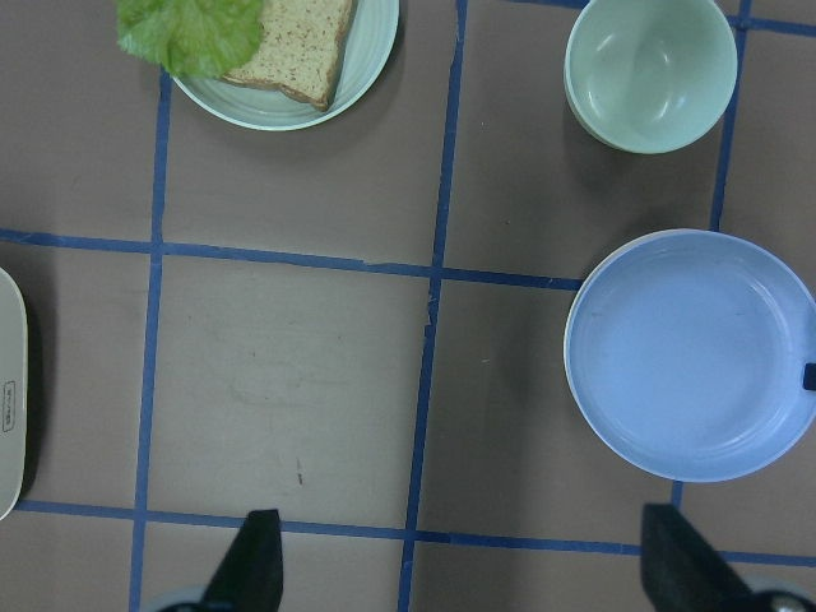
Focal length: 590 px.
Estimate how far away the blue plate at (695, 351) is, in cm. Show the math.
Actual span ≈ 21.2 cm
Edge pixels: (689, 230), (689, 482)
Span in the image = 482 − 230 = 252 px
Distance = focal length × actual span ÷ span in the image = 590 × 21.2 ÷ 252 = 49.6 cm
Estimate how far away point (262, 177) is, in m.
0.505
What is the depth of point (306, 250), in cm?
51.1
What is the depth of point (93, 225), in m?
0.503
